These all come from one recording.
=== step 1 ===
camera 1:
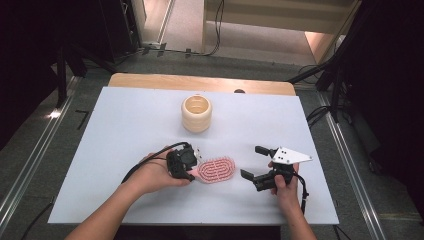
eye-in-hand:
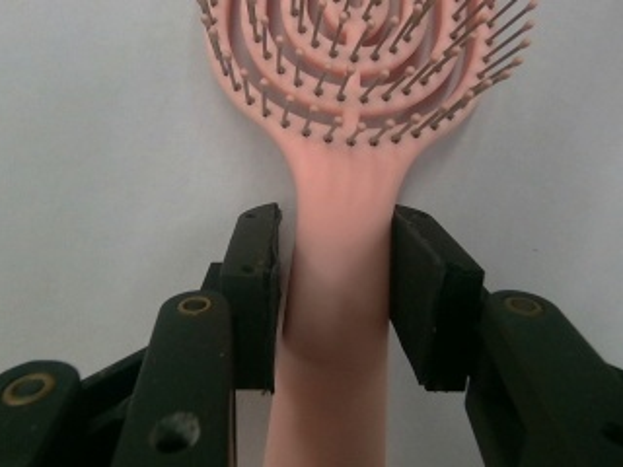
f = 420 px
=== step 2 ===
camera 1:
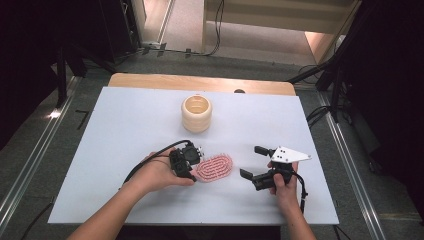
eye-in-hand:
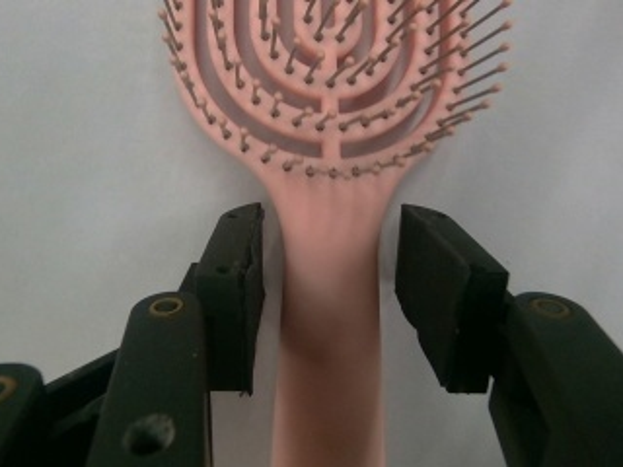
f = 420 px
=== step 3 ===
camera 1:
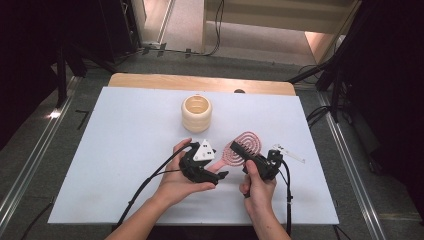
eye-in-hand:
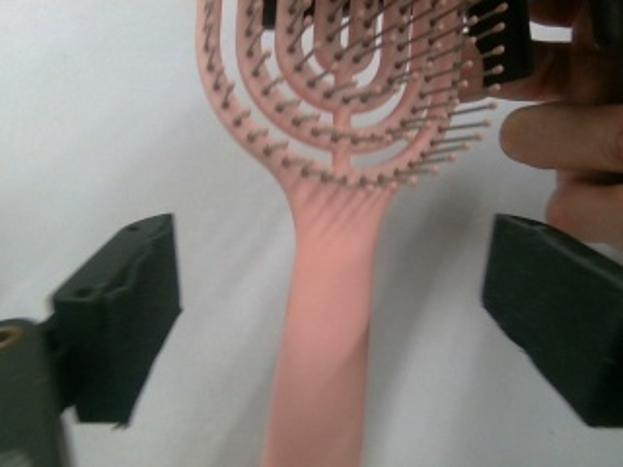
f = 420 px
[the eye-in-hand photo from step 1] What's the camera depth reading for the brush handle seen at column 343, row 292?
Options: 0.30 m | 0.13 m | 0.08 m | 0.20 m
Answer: 0.08 m
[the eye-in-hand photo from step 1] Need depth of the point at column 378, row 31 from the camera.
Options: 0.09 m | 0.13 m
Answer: 0.09 m
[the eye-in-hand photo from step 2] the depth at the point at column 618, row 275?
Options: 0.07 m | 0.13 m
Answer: 0.13 m
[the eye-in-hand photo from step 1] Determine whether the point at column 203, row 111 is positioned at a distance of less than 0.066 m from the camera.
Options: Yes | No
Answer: No
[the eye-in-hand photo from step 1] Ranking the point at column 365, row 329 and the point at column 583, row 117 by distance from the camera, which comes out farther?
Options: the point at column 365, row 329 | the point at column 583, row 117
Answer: the point at column 583, row 117
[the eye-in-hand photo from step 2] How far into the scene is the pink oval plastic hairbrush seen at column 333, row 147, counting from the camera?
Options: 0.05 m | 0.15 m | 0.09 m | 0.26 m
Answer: 0.09 m
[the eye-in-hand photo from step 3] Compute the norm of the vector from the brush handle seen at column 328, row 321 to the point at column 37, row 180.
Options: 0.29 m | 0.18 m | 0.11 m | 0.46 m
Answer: 0.18 m
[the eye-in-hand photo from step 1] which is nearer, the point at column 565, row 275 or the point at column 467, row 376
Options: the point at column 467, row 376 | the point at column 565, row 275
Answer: the point at column 467, row 376
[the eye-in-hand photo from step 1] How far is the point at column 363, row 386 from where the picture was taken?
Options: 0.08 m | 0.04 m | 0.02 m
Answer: 0.08 m
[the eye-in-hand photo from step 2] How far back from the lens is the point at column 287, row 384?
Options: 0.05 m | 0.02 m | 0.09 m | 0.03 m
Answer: 0.09 m
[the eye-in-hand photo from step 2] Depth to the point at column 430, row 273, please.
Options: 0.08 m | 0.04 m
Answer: 0.08 m
